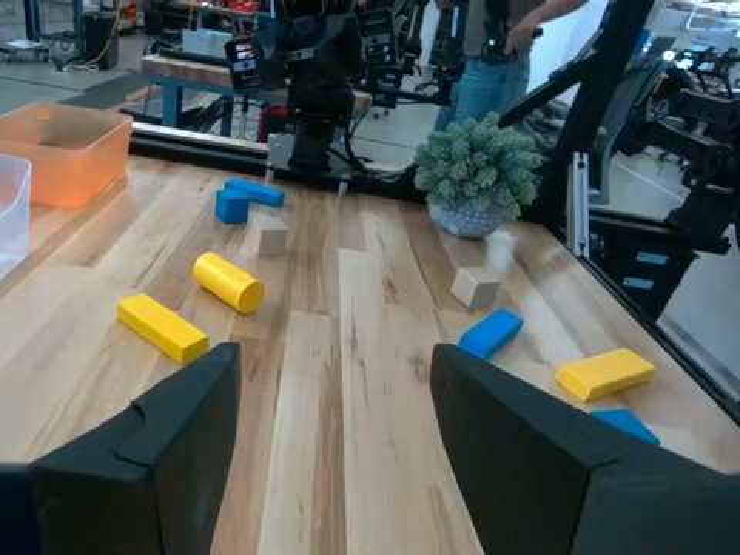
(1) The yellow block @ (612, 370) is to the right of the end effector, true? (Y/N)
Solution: Y
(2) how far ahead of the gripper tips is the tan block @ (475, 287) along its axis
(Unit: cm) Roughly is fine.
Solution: About 35 cm.
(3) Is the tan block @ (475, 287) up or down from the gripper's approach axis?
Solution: The gripper should go down.
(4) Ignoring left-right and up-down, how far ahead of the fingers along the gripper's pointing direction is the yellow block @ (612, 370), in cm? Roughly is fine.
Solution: Something like 26 cm.
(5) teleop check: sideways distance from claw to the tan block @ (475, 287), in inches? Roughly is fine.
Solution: That's 6 in to the right.
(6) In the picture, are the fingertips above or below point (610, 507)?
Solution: In the picture, the fingertips are above point (610, 507).
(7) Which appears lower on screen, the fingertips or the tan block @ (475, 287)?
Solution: The fingertips are lower in the photo.
